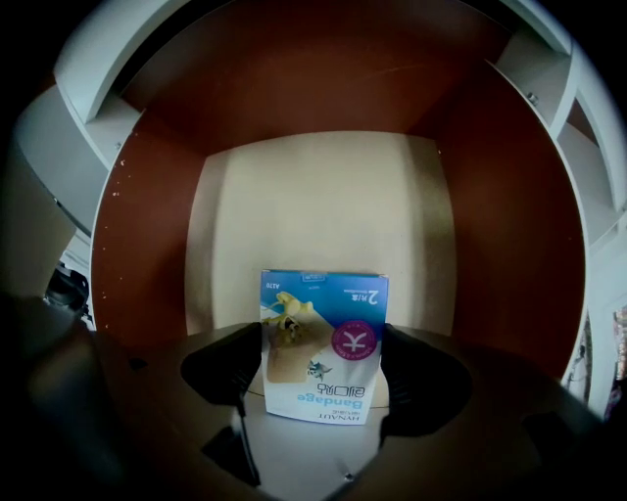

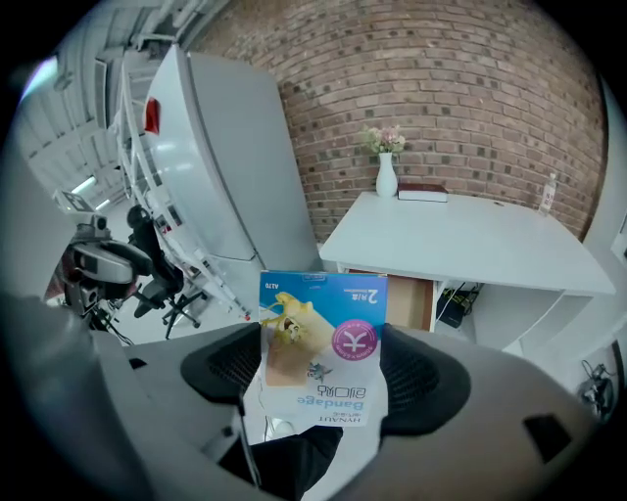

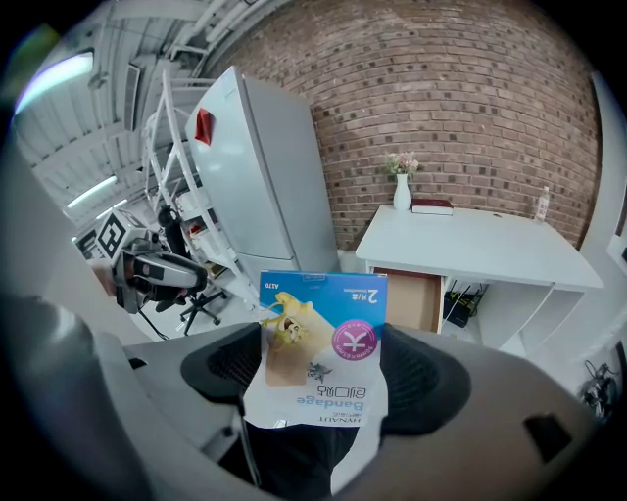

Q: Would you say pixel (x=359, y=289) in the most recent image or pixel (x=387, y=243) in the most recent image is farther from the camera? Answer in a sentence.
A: Pixel (x=387, y=243) in the most recent image is farther.
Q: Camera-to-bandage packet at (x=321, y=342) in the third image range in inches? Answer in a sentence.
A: The bandage packet at (x=321, y=342) in the third image sits about 3.4 inches away.
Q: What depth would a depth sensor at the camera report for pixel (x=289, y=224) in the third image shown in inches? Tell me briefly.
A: 27.9 inches.
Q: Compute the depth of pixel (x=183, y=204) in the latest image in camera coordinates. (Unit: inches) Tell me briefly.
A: Depth: 39.4 inches.
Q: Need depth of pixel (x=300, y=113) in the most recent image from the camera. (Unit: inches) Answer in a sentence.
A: The camera is 26.7 inches from pixel (x=300, y=113) in the most recent image.
